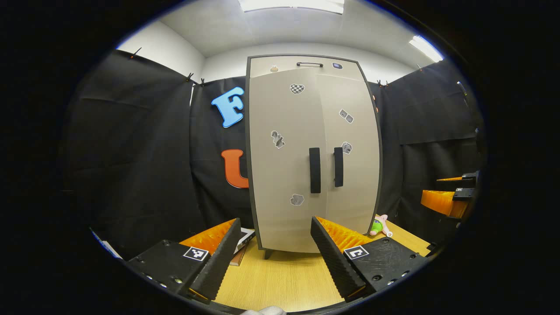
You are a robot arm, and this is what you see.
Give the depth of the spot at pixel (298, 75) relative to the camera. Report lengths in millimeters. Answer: Maybe 389 mm.
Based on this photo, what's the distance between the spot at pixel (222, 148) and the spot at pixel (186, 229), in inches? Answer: Just about 28.8 in.
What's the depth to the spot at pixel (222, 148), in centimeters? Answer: I'd estimate 96.5 cm.
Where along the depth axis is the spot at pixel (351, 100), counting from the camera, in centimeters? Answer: It's about 42.1 cm away.
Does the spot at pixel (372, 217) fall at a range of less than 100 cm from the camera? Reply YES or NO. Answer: YES
